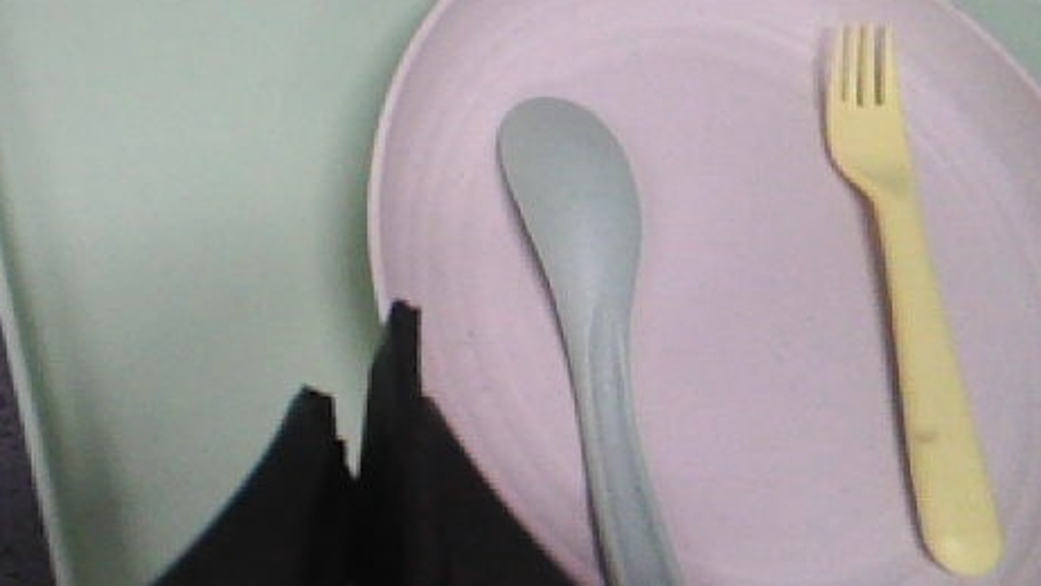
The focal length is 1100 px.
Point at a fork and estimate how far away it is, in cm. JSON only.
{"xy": [956, 515], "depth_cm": 28.6}
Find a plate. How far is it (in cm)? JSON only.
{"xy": [677, 14], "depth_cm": 32.9}
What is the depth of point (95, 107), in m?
0.281
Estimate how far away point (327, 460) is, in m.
0.107
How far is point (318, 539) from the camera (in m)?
0.092
